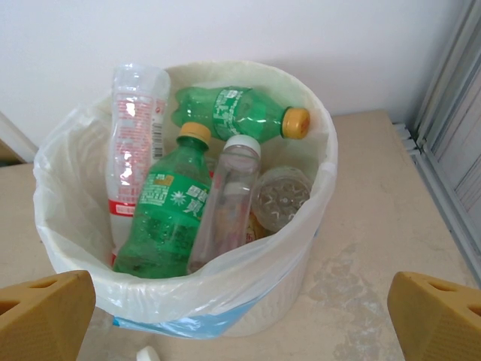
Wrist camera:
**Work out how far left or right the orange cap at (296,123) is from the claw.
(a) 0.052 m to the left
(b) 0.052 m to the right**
b

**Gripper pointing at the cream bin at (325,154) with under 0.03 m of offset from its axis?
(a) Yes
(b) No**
b

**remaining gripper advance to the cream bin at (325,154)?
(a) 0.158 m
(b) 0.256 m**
a

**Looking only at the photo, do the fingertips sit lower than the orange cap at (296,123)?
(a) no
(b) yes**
b

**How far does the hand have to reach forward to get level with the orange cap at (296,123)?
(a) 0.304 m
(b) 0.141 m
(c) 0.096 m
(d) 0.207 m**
d

